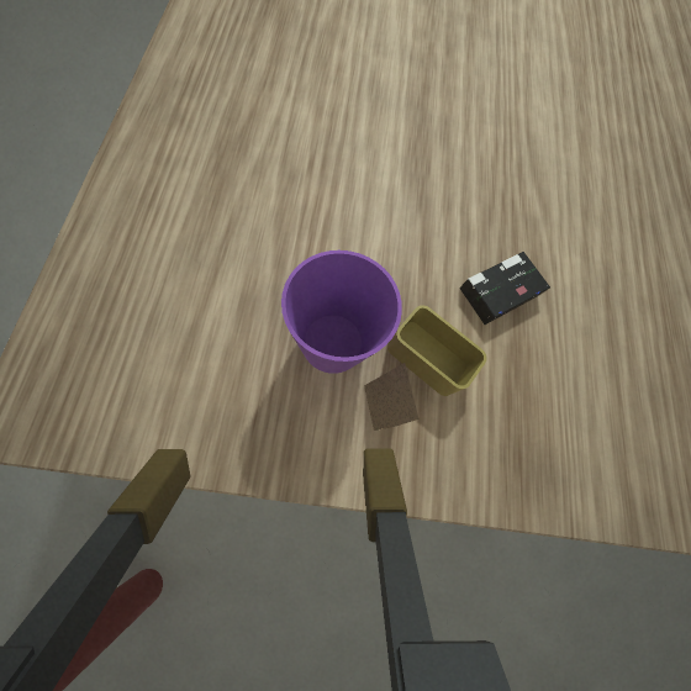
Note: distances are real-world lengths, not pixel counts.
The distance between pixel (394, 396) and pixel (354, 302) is 9.4 centimetres.
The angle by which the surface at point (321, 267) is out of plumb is 8 deg.
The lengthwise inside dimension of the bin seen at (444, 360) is 7.5 centimetres.
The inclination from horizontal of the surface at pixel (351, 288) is 82 deg.
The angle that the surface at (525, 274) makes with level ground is 0 deg.
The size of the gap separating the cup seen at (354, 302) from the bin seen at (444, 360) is 1.8 centimetres.
